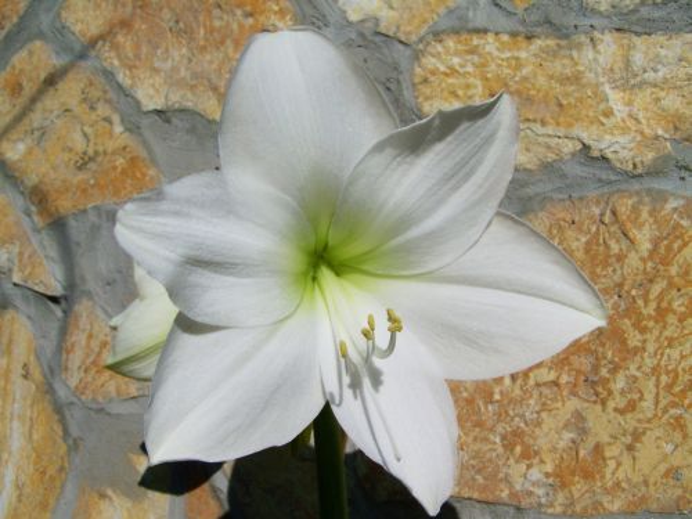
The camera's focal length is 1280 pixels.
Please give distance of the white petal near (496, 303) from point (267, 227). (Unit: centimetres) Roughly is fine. 9 centimetres
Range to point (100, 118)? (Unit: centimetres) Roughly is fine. 73 centimetres
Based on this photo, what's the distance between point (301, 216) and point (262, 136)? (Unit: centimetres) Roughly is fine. 4 centimetres
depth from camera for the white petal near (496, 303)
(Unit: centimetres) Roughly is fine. 49 centimetres
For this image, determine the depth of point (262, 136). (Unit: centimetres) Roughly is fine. 46 centimetres
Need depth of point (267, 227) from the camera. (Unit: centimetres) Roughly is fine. 47 centimetres
